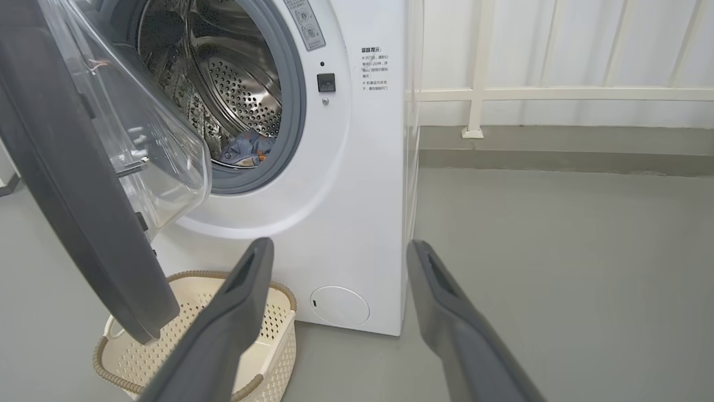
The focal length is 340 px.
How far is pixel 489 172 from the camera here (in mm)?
1106

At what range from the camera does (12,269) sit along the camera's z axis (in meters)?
0.834

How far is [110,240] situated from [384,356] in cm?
47.7

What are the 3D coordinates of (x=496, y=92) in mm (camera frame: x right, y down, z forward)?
(431, -335, 1059)

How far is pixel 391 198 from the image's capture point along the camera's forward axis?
44.1 centimetres

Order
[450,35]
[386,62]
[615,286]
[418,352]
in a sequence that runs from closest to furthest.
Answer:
[386,62] < [418,352] < [615,286] < [450,35]

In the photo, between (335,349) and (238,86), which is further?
(238,86)

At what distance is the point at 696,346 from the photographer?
53.8cm

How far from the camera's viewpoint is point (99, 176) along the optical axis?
0.184 m

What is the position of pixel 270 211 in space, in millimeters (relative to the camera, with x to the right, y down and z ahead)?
(-133, 16, 514)

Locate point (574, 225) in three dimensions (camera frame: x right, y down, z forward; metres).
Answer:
(0.527, 0.060, 0.847)

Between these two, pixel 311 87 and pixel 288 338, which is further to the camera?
pixel 288 338

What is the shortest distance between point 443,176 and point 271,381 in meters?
0.832

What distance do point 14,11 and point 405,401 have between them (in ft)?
1.883

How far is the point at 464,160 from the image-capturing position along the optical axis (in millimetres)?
1101

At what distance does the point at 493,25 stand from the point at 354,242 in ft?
2.640

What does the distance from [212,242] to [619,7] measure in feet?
3.950

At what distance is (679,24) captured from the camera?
0.930 metres

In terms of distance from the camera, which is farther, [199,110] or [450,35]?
[450,35]

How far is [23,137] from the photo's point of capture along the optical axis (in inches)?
6.00

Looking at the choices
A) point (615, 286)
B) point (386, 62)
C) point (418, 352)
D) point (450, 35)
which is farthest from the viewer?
point (450, 35)

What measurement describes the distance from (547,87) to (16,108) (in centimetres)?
121.3

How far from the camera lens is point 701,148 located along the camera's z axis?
1033mm
